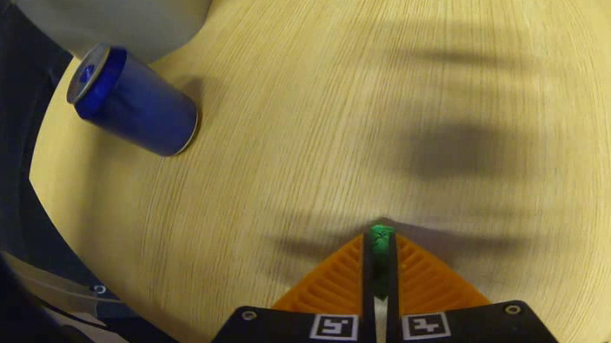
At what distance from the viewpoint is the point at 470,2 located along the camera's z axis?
0.168m

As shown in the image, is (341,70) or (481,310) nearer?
(481,310)

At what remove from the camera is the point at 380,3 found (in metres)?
0.197

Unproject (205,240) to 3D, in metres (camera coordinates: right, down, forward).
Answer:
(-0.082, 0.065, 0.209)

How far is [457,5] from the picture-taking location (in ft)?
0.563

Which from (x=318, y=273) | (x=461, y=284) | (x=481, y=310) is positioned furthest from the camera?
(x=318, y=273)

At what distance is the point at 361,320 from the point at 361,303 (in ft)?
0.034

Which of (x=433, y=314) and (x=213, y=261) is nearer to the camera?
(x=433, y=314)

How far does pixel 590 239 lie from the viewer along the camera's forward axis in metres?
0.110

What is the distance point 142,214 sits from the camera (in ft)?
0.798

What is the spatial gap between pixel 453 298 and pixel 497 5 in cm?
25.7

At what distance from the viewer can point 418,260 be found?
0.345ft

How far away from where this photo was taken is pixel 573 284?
0.109 m

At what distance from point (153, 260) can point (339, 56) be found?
269mm

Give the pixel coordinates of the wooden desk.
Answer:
(421, 67)

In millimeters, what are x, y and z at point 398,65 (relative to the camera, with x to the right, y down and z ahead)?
(66, -87, 180)

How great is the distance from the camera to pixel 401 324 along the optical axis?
6.3cm

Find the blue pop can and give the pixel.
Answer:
[134, 102]

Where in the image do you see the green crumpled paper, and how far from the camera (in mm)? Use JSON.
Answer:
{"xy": [381, 236], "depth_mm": 134}

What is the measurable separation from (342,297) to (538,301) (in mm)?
149
